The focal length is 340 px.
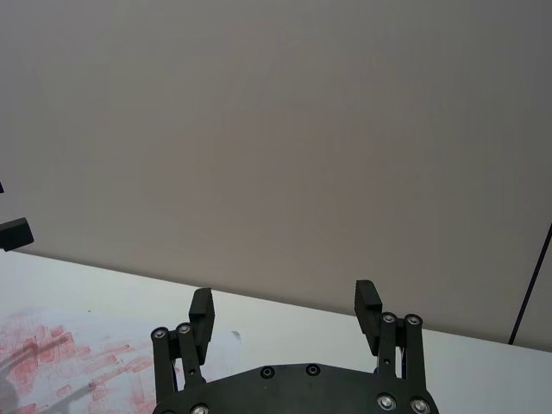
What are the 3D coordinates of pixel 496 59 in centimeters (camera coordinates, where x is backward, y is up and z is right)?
(-28.7, 12.6, 18.8)

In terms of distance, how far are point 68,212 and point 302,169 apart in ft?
1.232

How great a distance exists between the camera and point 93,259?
529 millimetres

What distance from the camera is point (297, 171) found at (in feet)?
1.239

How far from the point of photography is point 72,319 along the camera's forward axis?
0.395 metres

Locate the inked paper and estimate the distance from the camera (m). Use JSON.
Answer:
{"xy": [53, 354], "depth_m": 0.355}

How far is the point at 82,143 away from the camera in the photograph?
0.455 m

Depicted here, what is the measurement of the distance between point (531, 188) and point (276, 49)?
0.908 ft

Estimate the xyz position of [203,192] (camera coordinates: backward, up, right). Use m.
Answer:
(-0.425, 0.018, -0.090)

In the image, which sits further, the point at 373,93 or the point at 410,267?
the point at 410,267

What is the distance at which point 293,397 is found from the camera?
0.307 ft

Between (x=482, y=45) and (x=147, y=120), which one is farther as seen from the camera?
(x=147, y=120)

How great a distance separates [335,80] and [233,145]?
132 millimetres

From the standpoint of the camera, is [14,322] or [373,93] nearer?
[373,93]

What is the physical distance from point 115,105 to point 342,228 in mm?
313

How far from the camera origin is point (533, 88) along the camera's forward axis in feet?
0.939

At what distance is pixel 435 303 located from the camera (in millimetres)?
388

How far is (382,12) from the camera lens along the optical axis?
29.8 centimetres
